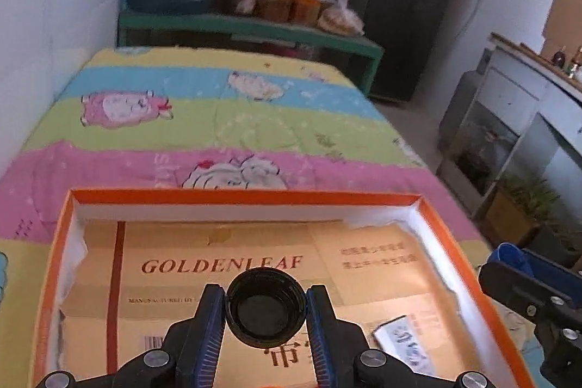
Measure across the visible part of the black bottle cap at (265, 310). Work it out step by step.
Real size ≈ 3.2 cm
Edges: (265, 266), (265, 349)
Apparent size = 349 - 266 = 83 px
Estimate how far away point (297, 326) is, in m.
0.12
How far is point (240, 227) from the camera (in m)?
0.26
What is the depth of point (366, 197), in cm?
28.2
